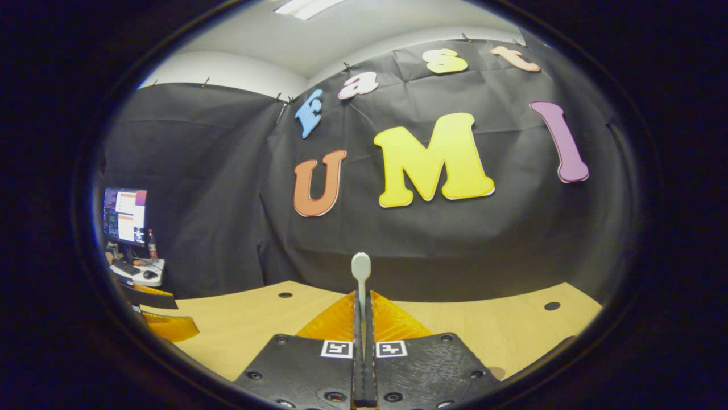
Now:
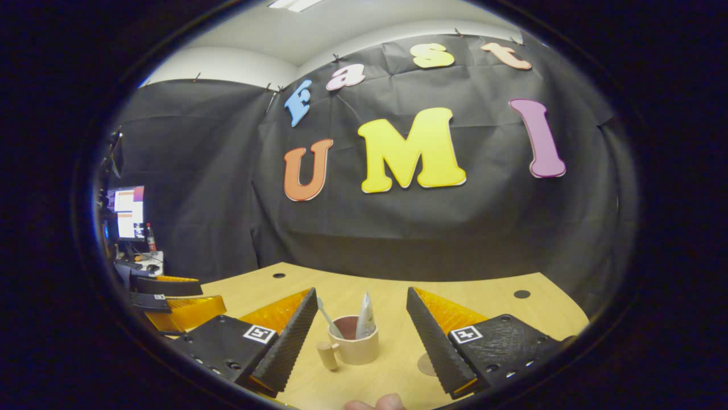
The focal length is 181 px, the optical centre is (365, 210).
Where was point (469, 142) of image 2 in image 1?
[493, 148]
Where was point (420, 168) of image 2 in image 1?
[444, 179]
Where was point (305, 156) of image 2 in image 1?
[317, 168]
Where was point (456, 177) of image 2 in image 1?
[484, 187]
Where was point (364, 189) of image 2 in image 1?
[382, 203]
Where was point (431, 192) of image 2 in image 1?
[458, 205]
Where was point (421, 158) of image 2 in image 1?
[444, 167]
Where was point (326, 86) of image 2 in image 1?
[338, 95]
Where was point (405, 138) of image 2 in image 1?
[425, 146]
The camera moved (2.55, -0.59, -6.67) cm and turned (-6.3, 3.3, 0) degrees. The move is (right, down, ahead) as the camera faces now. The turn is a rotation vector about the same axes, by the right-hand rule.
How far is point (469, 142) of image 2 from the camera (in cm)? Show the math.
Same point in image 1: (493, 148)
Lens distortion: too large to triangulate
Estimated depth: about 45.7 cm
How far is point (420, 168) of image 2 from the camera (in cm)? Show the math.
Same point in image 1: (444, 179)
Lens distortion: too large to triangulate
Estimated depth: about 54.5 cm
